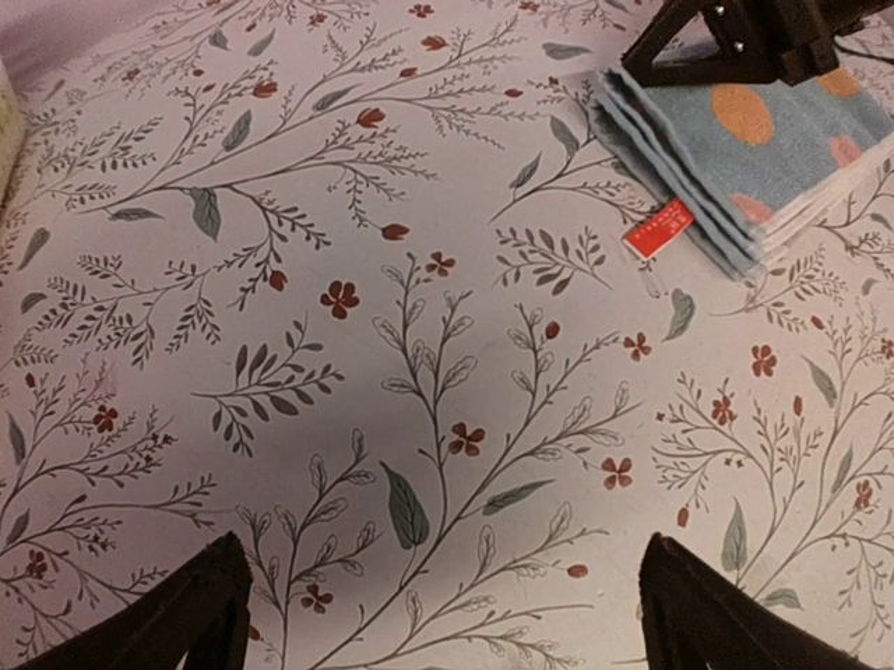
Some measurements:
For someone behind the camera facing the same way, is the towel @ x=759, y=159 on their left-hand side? No
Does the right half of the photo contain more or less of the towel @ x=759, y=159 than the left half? More
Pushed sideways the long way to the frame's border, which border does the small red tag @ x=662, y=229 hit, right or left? Left
